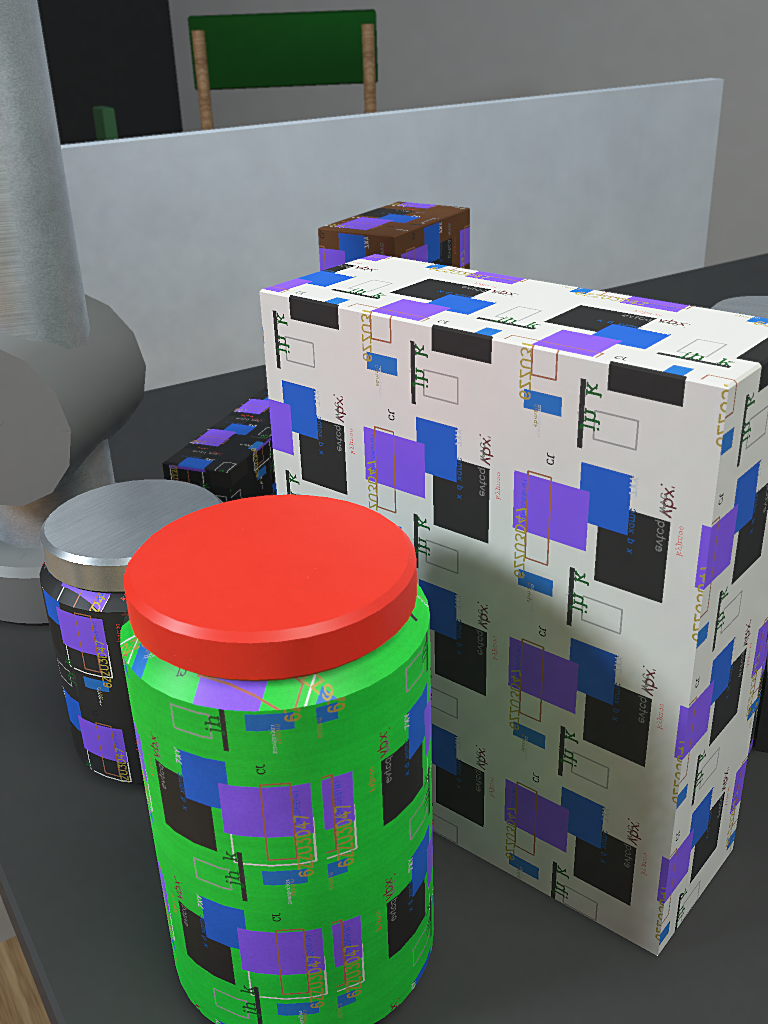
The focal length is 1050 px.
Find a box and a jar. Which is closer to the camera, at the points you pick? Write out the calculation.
Box: at (554, 554), depth ≈ 31.6 cm
Jar: at (286, 755), depth ≈ 27.0 cm
Compare the depths: 27.0 < 31.6
Closer: jar
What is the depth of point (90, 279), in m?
0.92
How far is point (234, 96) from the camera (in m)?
4.08
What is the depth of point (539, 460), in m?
0.31
